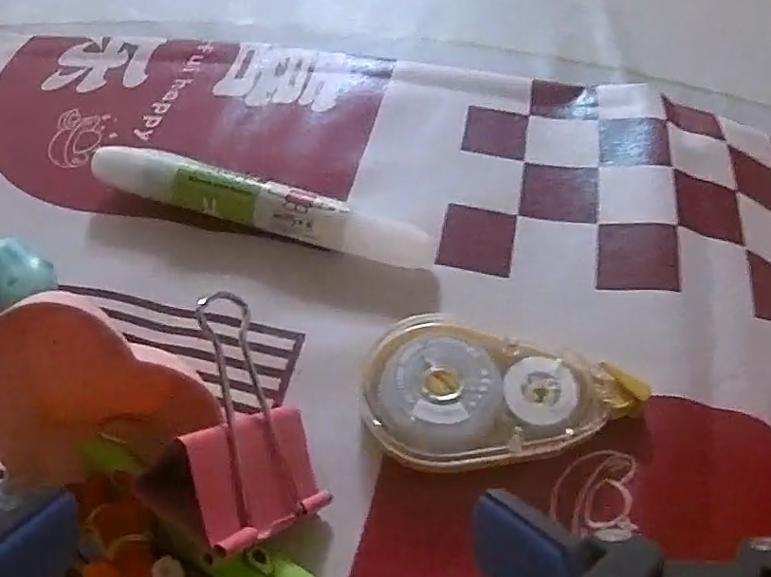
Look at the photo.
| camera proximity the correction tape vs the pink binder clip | pink binder clip |
